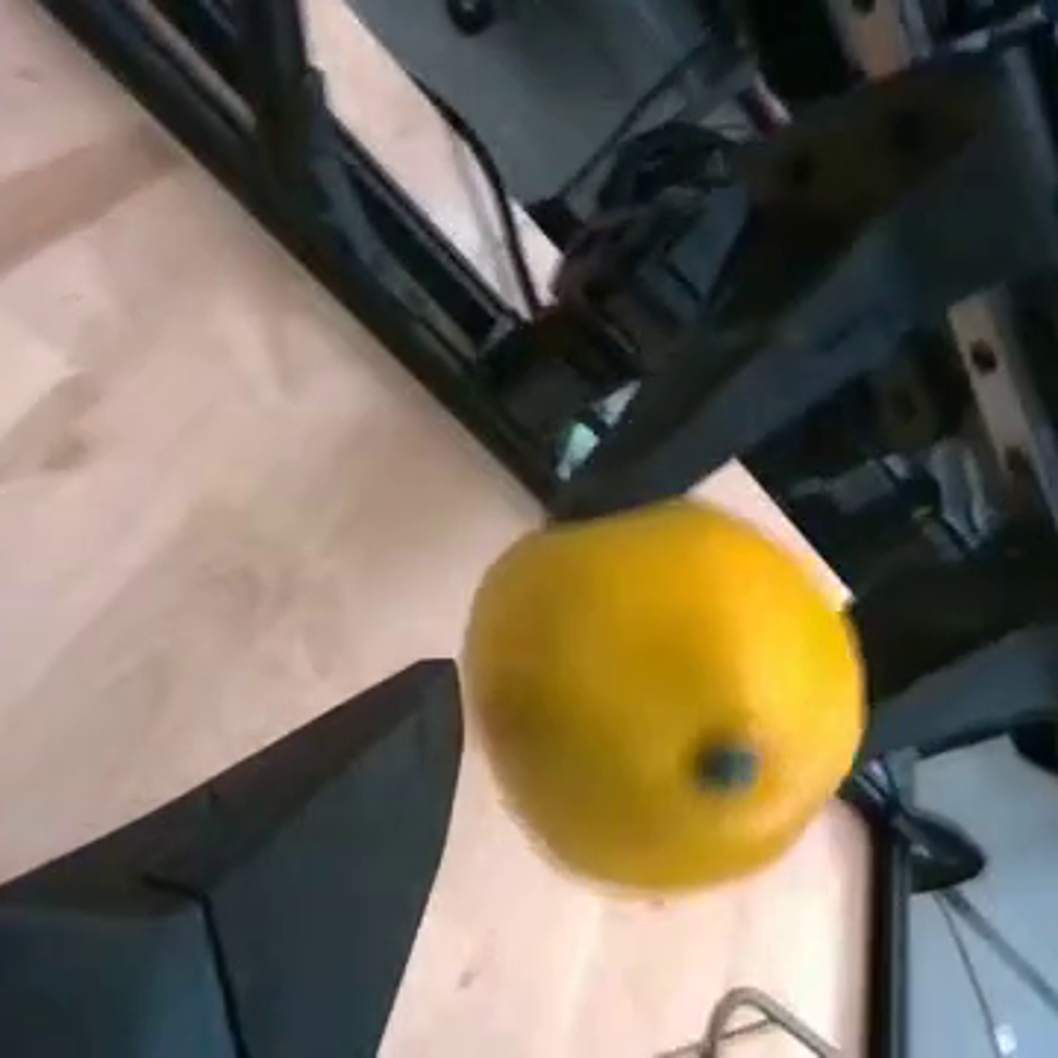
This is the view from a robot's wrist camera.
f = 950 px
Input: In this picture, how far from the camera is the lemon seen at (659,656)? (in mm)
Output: Around 104 mm.
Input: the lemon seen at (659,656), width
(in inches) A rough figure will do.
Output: Something like 2 in.
